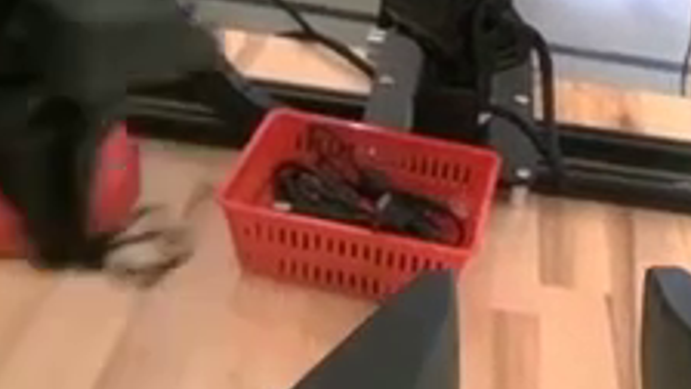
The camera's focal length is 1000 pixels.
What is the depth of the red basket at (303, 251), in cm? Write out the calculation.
Real size ≈ 15.1 cm
Opposite edges: (226, 183), (480, 234)
Apparent size = √((480 - 226)² + (234 - 183)²) = 259 px
Depth = focal length × real size / apparent size = 1000 × 15.1 / 259 = 58.3 cm
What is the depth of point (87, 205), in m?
0.452
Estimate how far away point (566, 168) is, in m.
0.712
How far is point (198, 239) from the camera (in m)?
0.612
